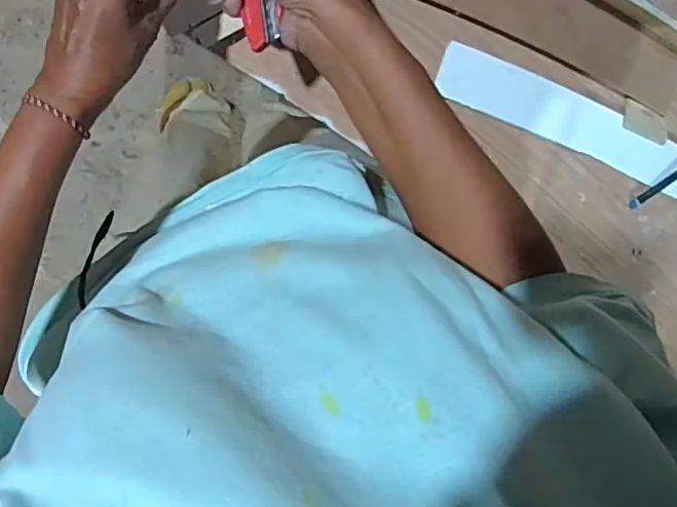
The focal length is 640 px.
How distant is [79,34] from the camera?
31.3 cm

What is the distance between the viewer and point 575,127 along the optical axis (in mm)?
488

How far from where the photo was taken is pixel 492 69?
46.4cm

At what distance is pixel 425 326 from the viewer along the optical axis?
0.249 m

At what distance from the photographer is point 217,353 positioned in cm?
26.4

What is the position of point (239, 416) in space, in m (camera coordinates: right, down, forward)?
(-0.035, 0.060, 0.227)

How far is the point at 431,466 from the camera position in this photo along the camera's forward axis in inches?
8.54

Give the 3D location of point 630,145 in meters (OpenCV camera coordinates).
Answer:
(0.256, -0.090, 0.498)

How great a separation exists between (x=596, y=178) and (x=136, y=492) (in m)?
0.453

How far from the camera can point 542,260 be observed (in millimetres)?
336

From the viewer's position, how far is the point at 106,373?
0.779 feet

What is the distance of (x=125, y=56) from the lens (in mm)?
327

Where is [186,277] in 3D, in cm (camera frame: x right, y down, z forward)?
(-7.6, 1.2, 31.4)
